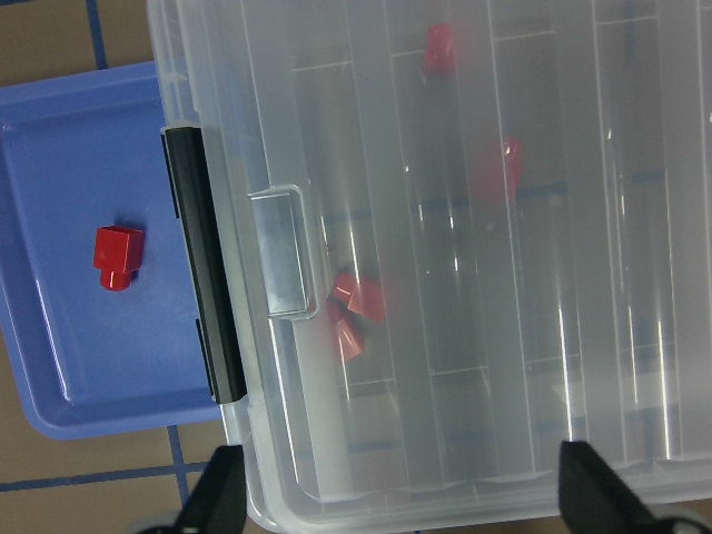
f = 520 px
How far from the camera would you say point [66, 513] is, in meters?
0.540 m
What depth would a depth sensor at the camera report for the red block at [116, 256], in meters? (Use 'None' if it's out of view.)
0.467 m
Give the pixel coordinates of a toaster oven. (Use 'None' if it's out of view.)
None
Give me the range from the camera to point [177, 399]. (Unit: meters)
0.507 m
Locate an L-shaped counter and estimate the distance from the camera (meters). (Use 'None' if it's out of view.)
None
